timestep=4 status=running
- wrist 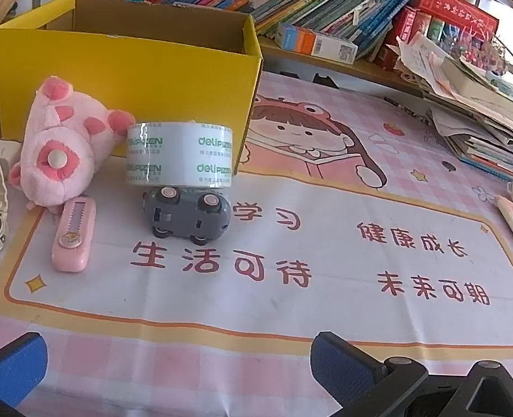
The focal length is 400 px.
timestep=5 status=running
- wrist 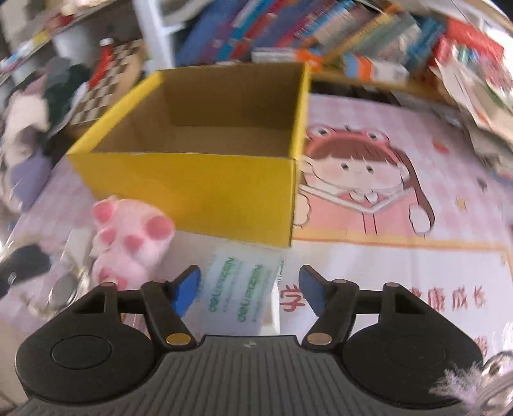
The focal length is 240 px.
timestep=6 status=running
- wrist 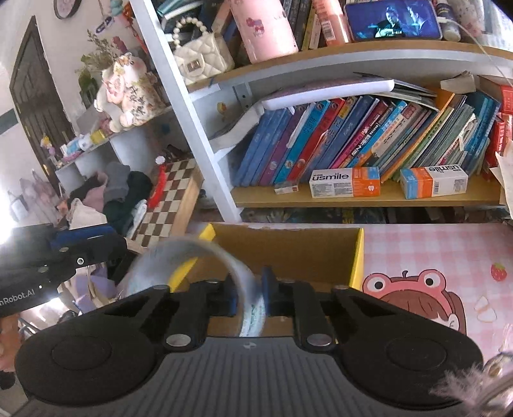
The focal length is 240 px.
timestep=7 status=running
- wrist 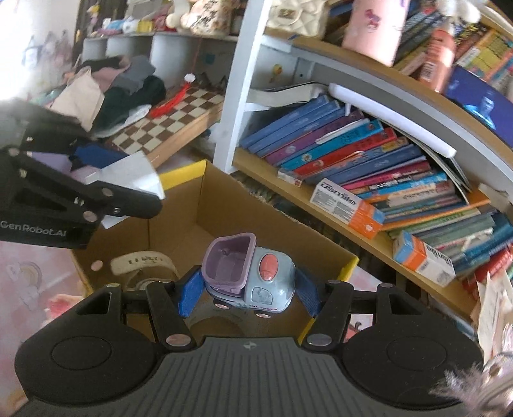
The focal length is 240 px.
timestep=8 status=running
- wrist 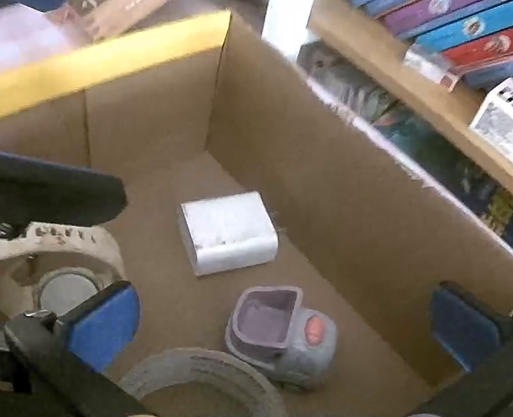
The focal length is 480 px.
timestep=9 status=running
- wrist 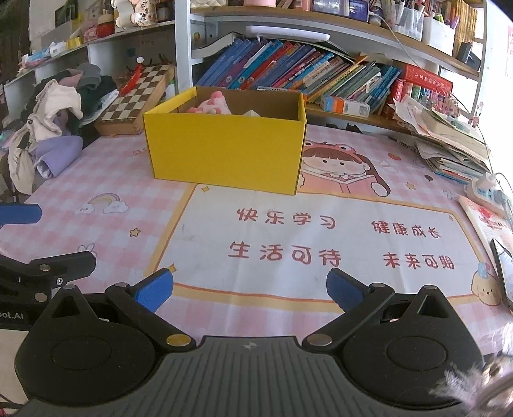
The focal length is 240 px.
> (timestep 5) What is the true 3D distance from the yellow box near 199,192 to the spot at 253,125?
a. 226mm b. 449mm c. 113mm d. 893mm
a. 226mm
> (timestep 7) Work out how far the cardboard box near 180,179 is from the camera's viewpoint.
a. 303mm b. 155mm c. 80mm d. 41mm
a. 303mm
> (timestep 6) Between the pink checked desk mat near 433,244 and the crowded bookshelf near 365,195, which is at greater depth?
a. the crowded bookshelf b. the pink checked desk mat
a. the crowded bookshelf
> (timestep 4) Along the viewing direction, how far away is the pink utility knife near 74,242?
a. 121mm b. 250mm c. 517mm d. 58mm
b. 250mm
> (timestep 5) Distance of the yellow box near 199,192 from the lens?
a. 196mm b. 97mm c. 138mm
a. 196mm
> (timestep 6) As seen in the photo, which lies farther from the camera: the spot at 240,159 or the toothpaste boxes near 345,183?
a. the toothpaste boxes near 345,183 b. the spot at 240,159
b. the spot at 240,159
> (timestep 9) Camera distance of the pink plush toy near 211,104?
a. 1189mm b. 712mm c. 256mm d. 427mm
d. 427mm
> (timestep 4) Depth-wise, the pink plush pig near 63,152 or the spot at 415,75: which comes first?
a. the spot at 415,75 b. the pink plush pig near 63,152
b. the pink plush pig near 63,152
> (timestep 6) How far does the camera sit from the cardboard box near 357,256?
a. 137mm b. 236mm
b. 236mm
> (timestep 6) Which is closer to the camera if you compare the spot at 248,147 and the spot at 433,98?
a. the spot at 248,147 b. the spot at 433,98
b. the spot at 433,98
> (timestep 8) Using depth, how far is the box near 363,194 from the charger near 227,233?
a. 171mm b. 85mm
b. 85mm
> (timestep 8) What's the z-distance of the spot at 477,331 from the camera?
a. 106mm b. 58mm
a. 106mm
